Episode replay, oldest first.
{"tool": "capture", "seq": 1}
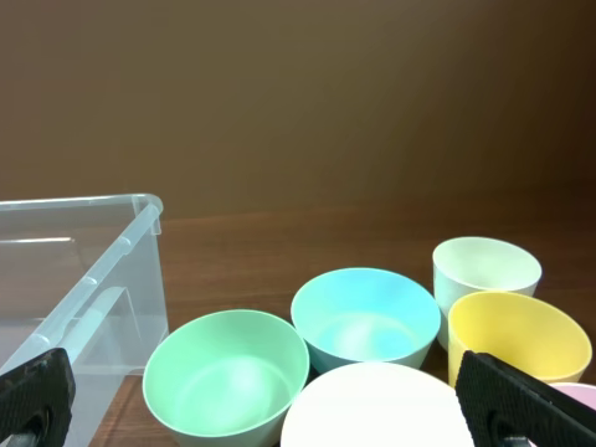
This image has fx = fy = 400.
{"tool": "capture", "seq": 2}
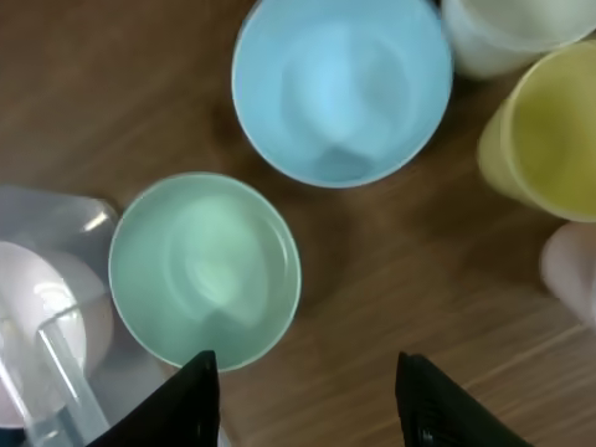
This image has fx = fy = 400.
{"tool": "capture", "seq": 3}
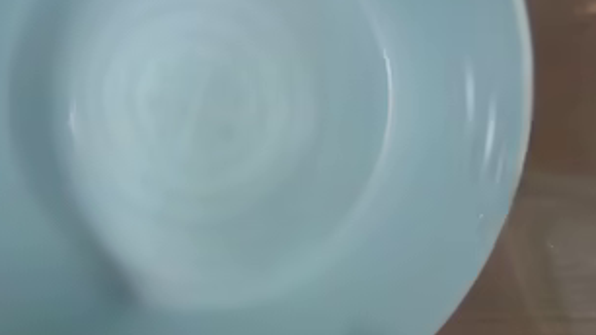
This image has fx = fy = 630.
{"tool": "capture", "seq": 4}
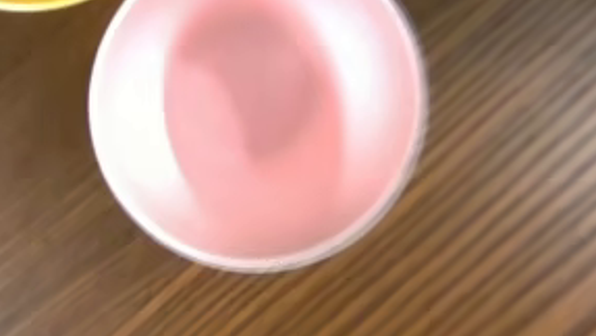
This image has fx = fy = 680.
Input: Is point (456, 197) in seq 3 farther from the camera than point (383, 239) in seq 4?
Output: no
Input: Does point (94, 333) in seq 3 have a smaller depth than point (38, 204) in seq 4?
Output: yes
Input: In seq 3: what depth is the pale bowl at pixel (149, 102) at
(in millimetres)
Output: 158
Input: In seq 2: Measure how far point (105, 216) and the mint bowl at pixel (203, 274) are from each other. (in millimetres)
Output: 83
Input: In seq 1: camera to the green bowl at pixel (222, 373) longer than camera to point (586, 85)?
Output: no
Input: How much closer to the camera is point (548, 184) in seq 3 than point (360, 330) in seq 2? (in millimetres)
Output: 101
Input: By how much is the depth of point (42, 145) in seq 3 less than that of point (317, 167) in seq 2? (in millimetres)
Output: 98
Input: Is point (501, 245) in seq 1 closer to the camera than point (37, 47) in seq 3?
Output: no
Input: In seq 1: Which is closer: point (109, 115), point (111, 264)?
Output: point (111, 264)
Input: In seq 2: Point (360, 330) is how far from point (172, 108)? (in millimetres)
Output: 203
